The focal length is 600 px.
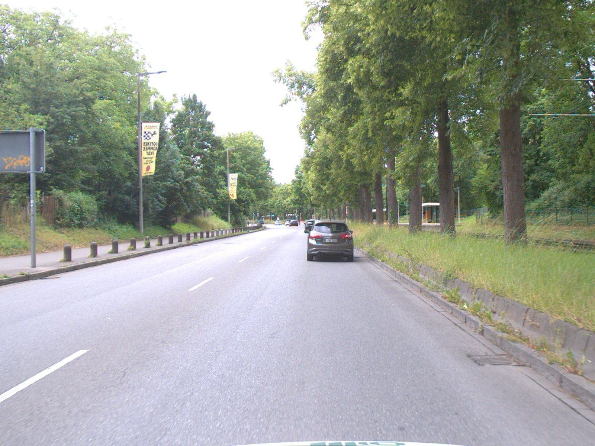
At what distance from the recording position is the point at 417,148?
20.5 meters

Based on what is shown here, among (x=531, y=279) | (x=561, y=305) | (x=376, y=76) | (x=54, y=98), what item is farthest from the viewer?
(x=54, y=98)

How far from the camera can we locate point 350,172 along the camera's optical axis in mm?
44208

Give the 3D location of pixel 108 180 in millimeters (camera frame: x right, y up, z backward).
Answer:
(-13107, 2841, -42342)

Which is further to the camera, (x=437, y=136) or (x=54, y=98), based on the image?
(x=54, y=98)

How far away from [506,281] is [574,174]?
3699 cm

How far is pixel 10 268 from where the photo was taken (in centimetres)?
1822

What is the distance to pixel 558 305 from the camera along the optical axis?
707cm

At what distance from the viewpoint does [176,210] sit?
5328 cm

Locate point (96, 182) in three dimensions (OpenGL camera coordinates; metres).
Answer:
(-12.87, 2.46, -39.16)

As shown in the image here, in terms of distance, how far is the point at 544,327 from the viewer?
7.16 meters

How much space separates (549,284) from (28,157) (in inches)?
640

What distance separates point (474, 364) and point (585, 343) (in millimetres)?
1159

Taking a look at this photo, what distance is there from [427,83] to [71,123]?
80.0ft

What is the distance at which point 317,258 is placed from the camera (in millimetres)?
23881

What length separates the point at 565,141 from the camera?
42.9m

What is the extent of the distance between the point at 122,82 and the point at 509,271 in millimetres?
39417

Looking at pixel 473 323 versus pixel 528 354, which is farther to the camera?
pixel 473 323

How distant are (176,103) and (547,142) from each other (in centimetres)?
3938

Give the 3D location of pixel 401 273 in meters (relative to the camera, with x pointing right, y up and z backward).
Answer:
(2.81, -1.29, -16.13)

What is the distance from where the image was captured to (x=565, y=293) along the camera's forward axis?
726cm

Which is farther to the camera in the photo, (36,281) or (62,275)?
(62,275)

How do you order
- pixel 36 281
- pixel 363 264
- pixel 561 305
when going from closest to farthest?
1. pixel 561 305
2. pixel 36 281
3. pixel 363 264
